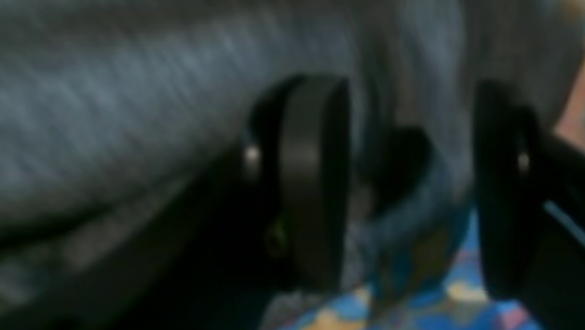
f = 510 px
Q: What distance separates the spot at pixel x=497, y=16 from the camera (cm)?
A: Estimated at 14.9 centimeters.
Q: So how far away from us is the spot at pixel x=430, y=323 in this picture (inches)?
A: About 5.9 inches.
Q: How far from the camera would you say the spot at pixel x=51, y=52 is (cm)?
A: Its depth is about 17.4 centimeters.
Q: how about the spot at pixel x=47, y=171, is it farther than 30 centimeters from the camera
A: No.
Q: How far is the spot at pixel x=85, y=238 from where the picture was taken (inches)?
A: Approximately 6.4 inches.
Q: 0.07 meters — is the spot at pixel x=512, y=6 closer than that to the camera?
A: No.
